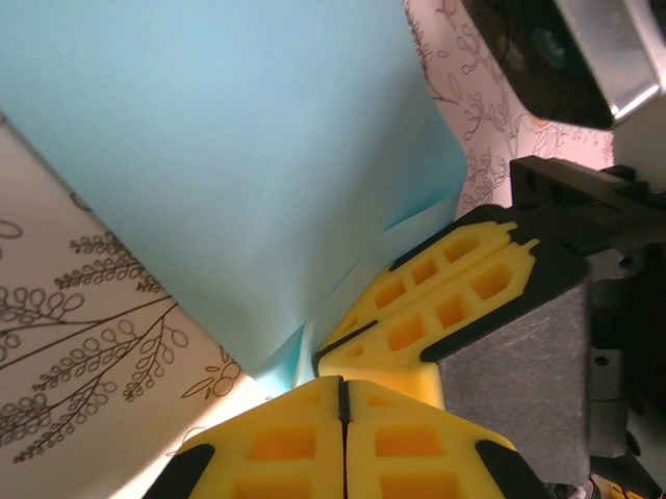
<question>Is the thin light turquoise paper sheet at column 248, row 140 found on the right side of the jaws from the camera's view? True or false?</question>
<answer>False</answer>
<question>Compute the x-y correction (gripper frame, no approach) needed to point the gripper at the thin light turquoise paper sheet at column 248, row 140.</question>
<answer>0.021 meters left and 0.055 meters up</answer>
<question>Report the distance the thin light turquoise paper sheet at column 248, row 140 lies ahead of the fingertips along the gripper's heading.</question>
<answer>Roughly 0.021 meters</answer>
